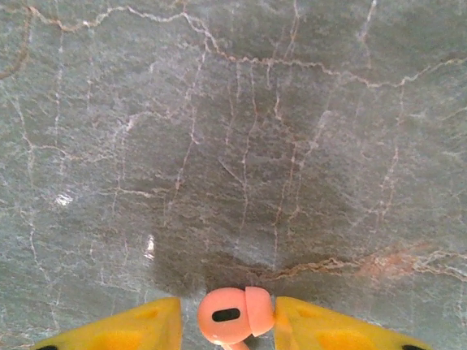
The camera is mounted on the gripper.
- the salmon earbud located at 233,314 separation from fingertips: 0.5 cm.
